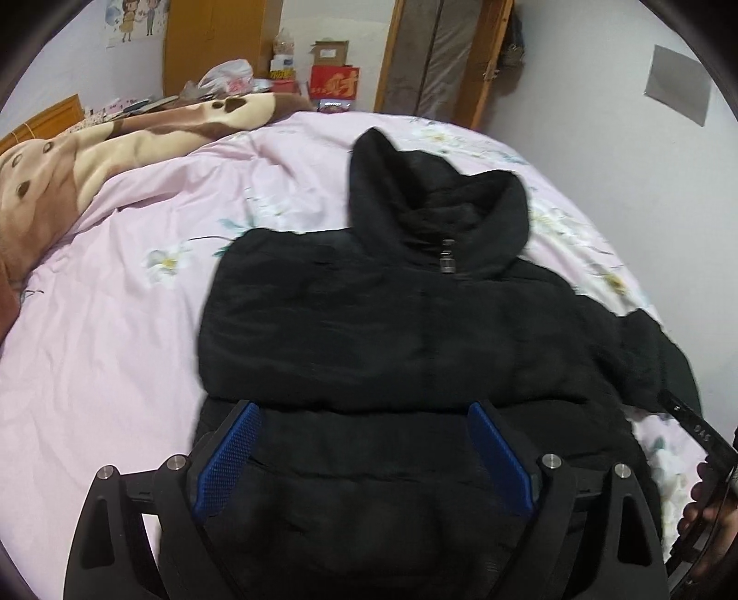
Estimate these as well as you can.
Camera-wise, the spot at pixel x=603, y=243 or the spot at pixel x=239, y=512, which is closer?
spot at pixel x=239, y=512
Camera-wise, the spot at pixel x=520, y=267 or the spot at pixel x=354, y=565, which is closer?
spot at pixel x=354, y=565
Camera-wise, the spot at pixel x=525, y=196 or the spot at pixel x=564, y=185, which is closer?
spot at pixel x=525, y=196
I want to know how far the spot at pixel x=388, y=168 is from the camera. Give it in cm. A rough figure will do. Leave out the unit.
36
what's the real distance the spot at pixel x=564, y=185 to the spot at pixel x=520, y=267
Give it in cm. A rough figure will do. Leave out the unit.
150
